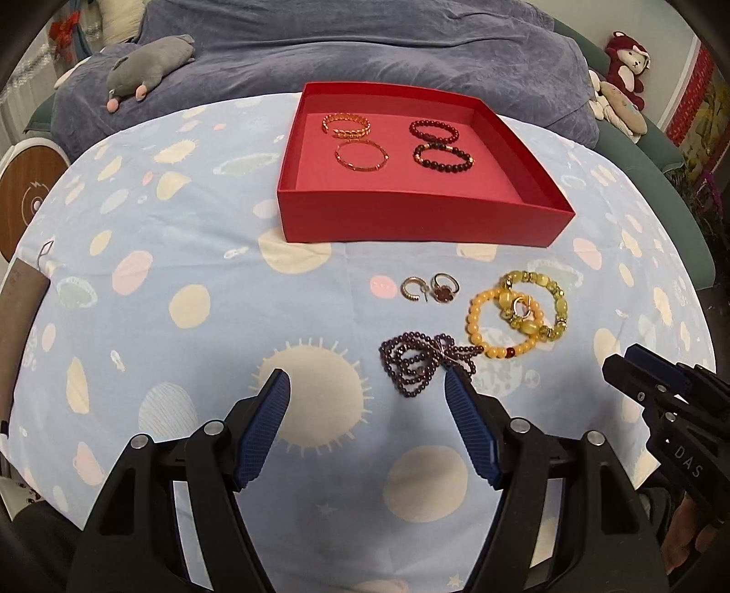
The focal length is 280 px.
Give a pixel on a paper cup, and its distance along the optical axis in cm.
I can't spot any paper cup.
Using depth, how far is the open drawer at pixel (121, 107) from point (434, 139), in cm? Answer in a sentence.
I don't see the open drawer anywhere in the frame.
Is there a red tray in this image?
Yes
